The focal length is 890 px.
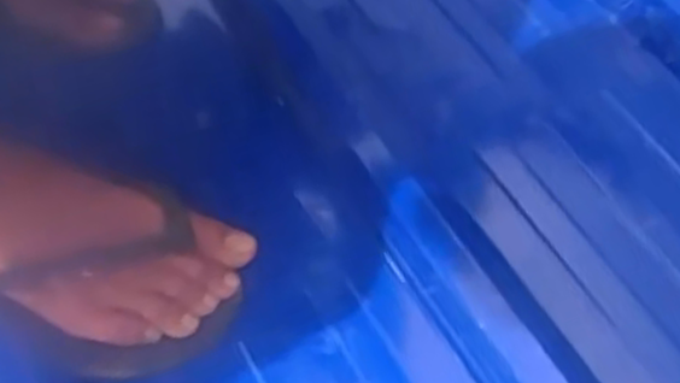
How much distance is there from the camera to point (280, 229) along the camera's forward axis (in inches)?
23.31

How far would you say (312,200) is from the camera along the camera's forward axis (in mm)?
589

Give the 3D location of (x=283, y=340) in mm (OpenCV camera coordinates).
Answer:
(-33, 90, 561)

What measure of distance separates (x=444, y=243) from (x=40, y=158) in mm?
249

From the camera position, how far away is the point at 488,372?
512mm

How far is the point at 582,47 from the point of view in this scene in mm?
626

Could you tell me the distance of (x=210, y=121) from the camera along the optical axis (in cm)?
63.6

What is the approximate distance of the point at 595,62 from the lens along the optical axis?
0.62m

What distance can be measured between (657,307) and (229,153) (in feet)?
0.98

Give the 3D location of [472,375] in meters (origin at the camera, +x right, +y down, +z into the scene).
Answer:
(0.077, 0.105, 0.520)

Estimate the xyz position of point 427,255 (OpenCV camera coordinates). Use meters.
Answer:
(0.053, 0.038, 0.540)

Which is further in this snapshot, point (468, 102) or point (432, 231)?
point (468, 102)

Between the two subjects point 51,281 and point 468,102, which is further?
point 468,102

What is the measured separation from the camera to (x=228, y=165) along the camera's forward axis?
618mm

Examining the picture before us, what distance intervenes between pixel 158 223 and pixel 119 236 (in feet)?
0.08

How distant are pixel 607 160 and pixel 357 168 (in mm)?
167

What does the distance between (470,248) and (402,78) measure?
143 mm

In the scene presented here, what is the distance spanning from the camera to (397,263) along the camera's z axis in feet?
1.81

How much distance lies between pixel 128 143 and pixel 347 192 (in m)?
0.16

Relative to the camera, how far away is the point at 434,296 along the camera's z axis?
1.756ft
